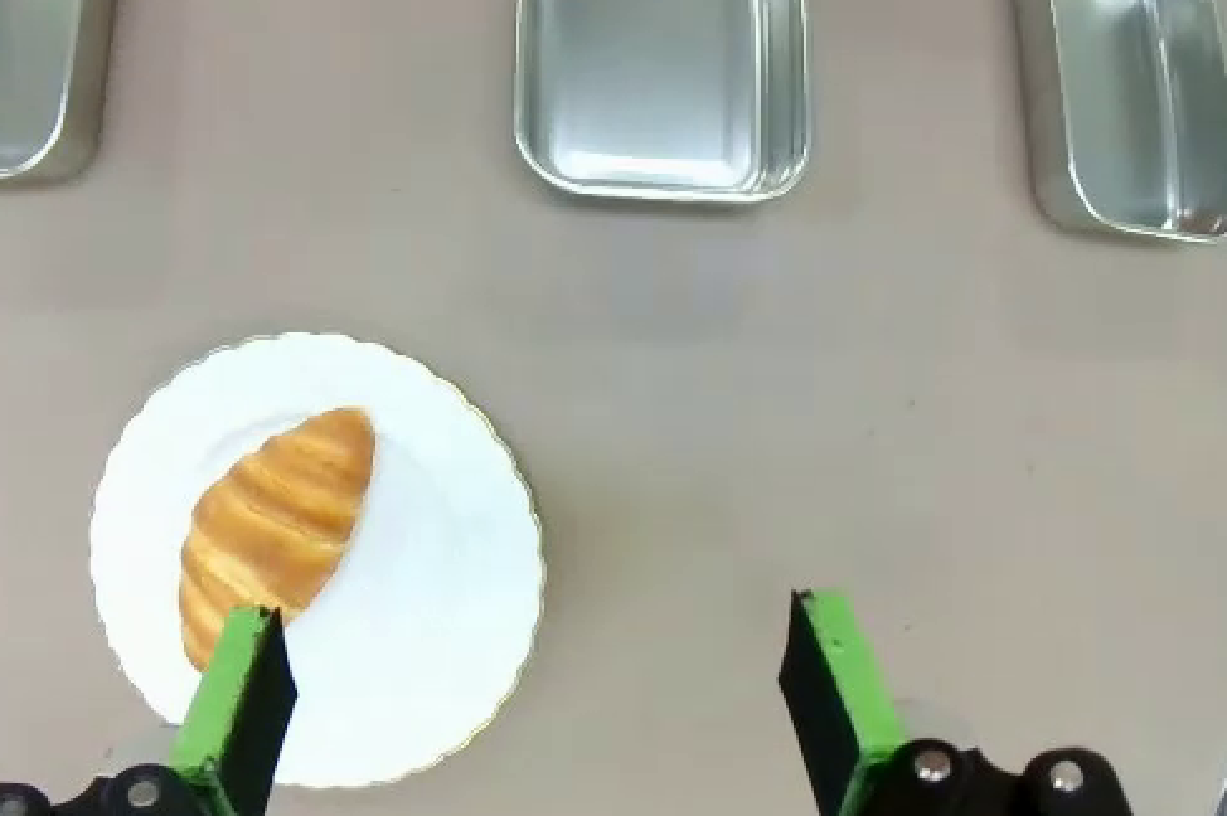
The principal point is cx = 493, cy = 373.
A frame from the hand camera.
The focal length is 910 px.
> In the camera's frame, with x forward, y left, z up, what is the (x, y, z) position of the bread in millimetres?
[383, 95, -67]
